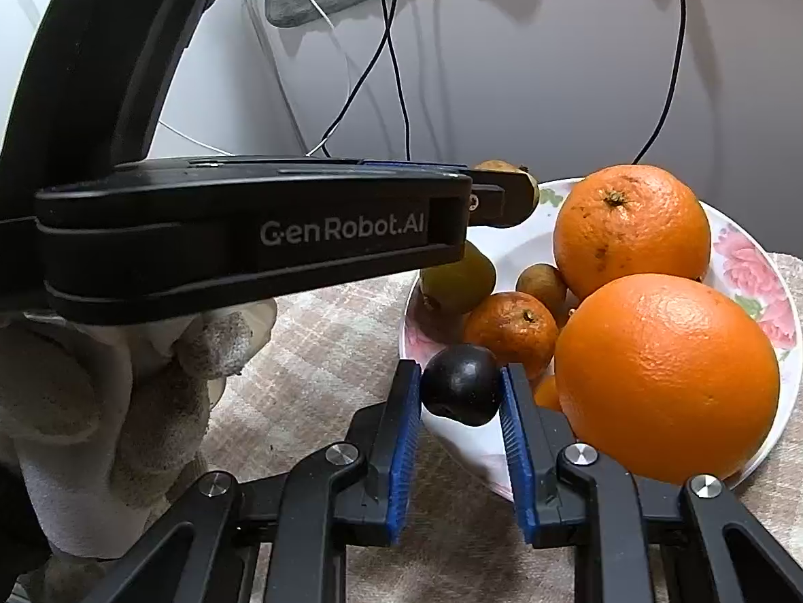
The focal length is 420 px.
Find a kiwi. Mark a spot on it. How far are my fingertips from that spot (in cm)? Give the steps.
Where the fingertips would meet: pixel (458, 384), depth ~ 12.9 cm
Kiwi: pixel (458, 285), depth ~ 16.9 cm
Ahead = object depth - fingertip depth = 16.9 - 12.9 = 4.0 cm
Right of the fingertips ~ 0.0 cm
Down from the fingertips ~ -3.0 cm
Straight-line distance = sqrt(ahead**2 + right**2 + down**2) = sqrt(4.0**2 + 0.0**2 + (-3.0)**2) = 5.0 cm
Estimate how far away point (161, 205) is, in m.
0.044
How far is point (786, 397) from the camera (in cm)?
11.5
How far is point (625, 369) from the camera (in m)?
0.102
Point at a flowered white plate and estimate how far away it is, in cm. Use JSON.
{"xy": [742, 270], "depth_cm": 16.8}
